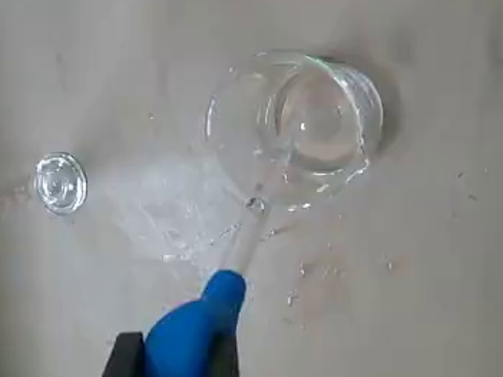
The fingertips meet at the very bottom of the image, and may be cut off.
the pipette located at (184, 364) sideways distance from gripper: Right: 0.2 cm.
